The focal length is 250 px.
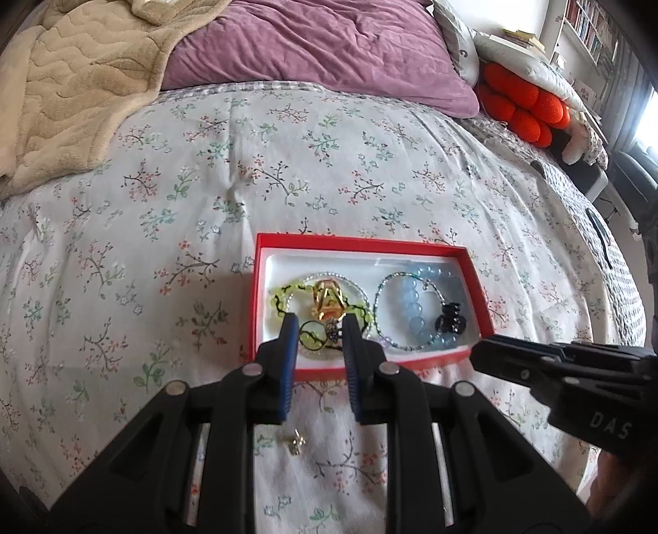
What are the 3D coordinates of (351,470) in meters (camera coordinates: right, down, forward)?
(0.024, 0.153, 0.133)

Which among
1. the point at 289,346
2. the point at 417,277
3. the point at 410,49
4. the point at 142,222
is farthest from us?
the point at 410,49

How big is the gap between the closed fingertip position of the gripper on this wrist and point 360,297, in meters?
0.058

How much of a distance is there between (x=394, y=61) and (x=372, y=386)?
64.3 cm

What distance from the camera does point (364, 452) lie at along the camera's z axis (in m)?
0.141

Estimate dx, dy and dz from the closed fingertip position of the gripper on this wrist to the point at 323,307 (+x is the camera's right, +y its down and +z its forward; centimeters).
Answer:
(0.3, -0.3, 3.3)

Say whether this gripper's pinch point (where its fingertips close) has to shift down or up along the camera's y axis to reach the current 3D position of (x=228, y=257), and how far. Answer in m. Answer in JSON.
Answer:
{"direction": "up", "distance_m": 0.035}

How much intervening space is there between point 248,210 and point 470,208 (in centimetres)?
29.7

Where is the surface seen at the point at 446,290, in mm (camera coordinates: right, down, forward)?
(106, 27, 190)

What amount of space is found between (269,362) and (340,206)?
216mm

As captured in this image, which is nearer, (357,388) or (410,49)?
(357,388)

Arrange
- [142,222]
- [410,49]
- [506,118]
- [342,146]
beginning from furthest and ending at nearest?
1. [506,118]
2. [410,49]
3. [342,146]
4. [142,222]

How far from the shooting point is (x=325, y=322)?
15.9 cm

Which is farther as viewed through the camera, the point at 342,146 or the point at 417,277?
the point at 342,146

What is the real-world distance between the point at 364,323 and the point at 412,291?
5.0 centimetres

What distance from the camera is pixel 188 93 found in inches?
13.12

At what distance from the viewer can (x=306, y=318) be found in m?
0.161

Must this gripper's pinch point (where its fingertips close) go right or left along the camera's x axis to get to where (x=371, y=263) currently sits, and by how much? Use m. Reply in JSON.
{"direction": "right", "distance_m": 0.042}

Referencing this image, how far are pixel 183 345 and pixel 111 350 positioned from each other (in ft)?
0.230

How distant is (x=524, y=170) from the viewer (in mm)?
392

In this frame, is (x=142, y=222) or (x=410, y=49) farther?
(x=410, y=49)

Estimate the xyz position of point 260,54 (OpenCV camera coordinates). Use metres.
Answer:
(-0.114, -0.400, 0.369)

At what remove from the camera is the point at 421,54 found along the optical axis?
449mm

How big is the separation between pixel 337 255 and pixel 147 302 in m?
0.161

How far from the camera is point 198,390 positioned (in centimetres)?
6.9

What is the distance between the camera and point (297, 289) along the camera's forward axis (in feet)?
0.553

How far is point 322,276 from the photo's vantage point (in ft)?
0.599
